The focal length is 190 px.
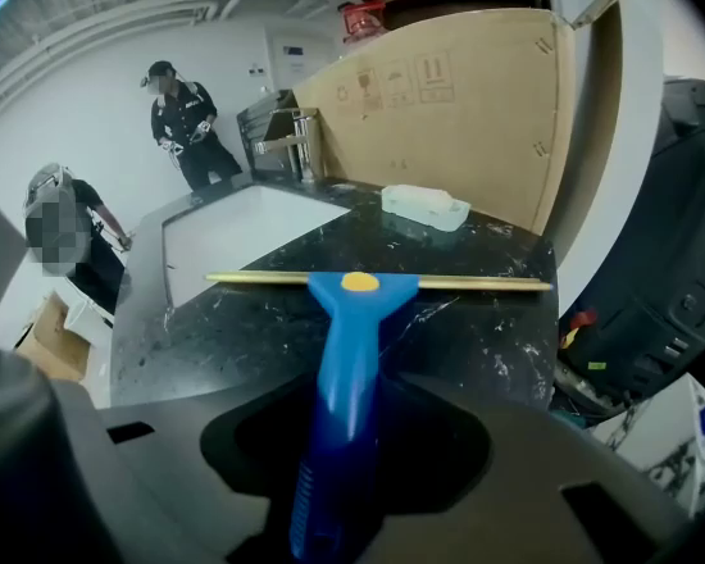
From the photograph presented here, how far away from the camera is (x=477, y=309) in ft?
0.487

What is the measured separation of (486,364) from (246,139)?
136.4 cm

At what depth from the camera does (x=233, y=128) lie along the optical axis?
157.0 cm

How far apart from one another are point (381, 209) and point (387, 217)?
0.099ft

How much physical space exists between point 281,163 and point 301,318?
0.911m

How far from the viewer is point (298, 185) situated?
17.56 inches

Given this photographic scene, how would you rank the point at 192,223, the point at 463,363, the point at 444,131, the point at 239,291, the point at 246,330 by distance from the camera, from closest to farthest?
1. the point at 463,363
2. the point at 246,330
3. the point at 239,291
4. the point at 444,131
5. the point at 192,223

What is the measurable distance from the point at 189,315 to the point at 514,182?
16.74 inches

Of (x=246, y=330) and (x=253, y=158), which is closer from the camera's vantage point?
(x=246, y=330)

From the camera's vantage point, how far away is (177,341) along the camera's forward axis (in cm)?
13.3

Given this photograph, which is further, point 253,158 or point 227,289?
point 253,158

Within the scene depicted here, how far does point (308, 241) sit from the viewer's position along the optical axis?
0.240 metres

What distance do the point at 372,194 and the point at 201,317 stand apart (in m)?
0.341

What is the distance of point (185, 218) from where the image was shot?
393 millimetres

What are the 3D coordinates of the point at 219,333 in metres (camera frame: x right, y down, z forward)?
(-0.110, 0.044, 0.140)

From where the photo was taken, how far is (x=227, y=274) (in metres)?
0.184

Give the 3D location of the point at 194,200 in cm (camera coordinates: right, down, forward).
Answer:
(-52.7, -26.9, 50.3)

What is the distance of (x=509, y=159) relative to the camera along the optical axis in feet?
0.624

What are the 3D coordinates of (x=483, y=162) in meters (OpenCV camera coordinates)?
(0.187, -0.168, 0.218)

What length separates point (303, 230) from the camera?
0.875 ft

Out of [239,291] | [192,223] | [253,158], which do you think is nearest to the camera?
[239,291]

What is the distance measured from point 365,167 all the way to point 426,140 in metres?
0.153

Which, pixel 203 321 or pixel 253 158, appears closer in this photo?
pixel 203 321
